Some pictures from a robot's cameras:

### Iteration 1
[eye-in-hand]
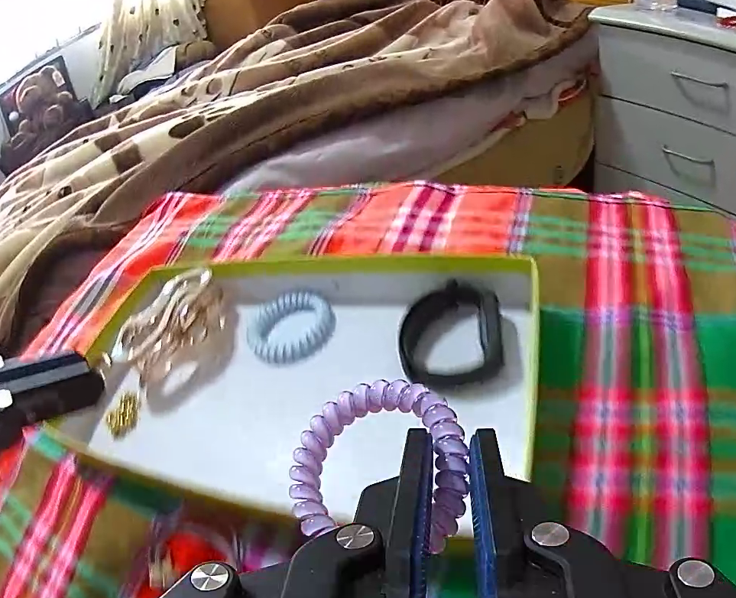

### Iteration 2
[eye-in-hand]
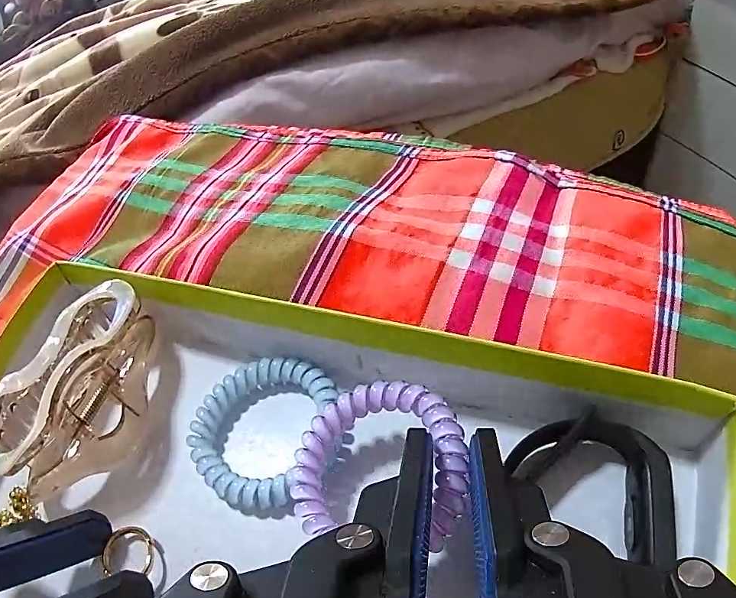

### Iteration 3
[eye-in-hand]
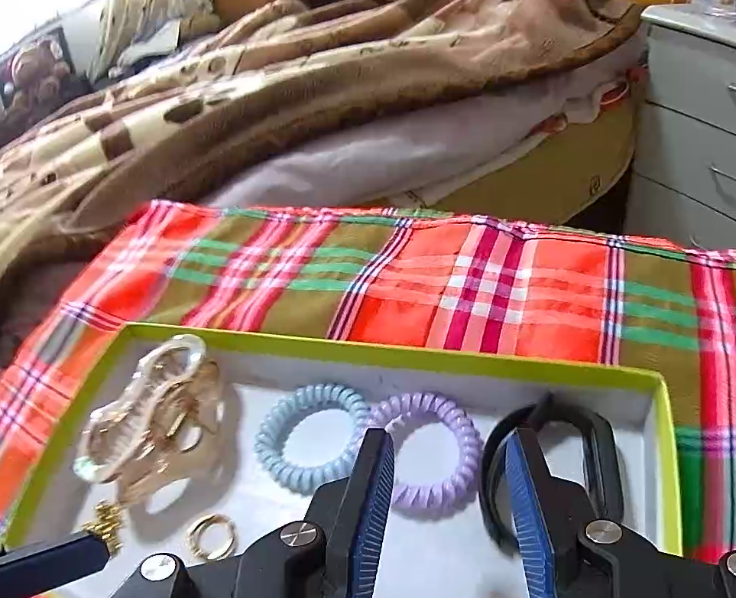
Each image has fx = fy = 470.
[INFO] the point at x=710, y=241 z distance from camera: 642mm
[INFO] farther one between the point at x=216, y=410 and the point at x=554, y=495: The point at x=216, y=410
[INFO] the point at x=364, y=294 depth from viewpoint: 256mm
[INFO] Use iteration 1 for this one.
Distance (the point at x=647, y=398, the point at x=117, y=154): 999mm
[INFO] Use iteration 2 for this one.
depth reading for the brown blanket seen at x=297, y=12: 427mm
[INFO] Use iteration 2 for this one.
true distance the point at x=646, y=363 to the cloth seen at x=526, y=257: 62mm
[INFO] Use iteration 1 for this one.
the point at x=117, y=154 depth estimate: 853mm
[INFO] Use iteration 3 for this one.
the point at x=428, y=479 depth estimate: 180mm
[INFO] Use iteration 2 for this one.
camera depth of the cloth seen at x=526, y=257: 177mm
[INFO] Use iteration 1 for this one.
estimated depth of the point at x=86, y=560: 198mm
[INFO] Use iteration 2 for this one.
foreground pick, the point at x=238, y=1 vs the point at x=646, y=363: The point at x=646, y=363
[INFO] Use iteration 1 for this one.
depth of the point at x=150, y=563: 188mm
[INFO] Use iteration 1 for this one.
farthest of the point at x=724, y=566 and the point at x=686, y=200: The point at x=686, y=200
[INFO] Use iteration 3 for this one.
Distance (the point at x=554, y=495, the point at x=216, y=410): 173mm
